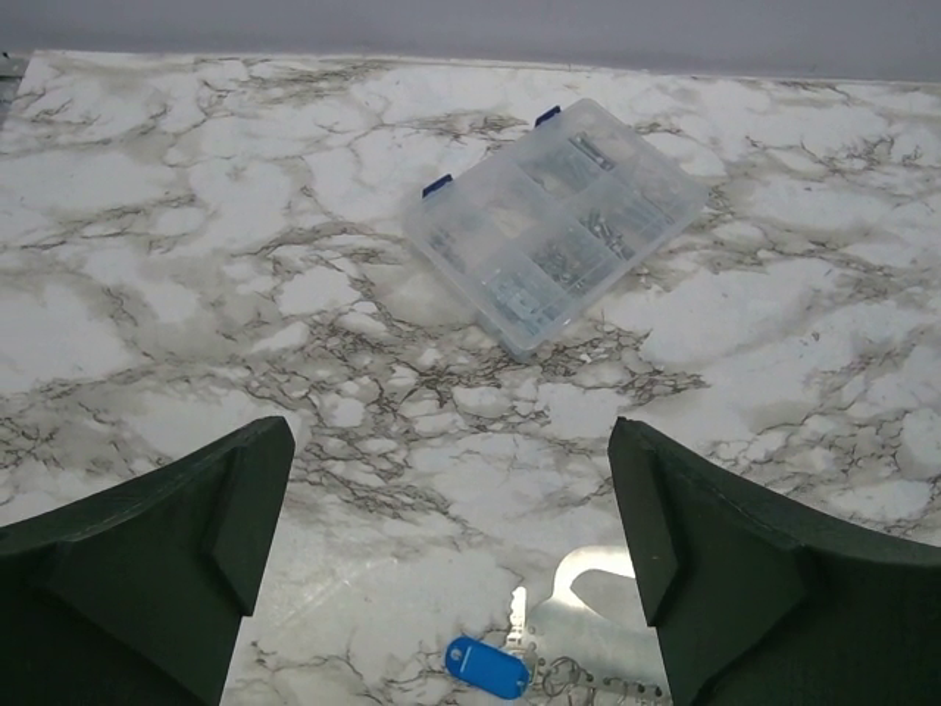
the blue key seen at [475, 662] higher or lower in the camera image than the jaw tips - lower
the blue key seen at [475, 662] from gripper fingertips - 23.3 cm
